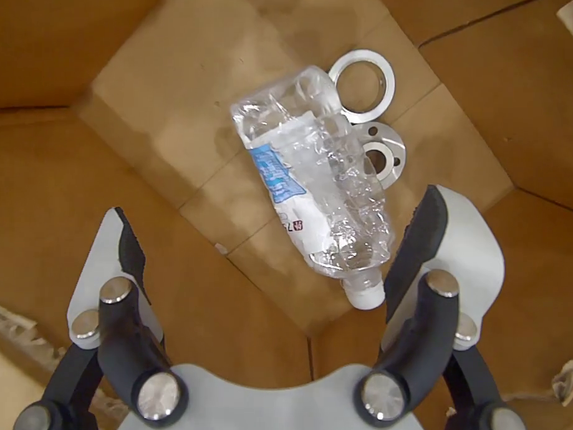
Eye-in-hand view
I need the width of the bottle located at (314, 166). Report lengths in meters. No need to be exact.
0.07 meters
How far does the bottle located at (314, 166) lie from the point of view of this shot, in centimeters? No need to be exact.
20 centimeters
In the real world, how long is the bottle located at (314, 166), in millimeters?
183 millimeters
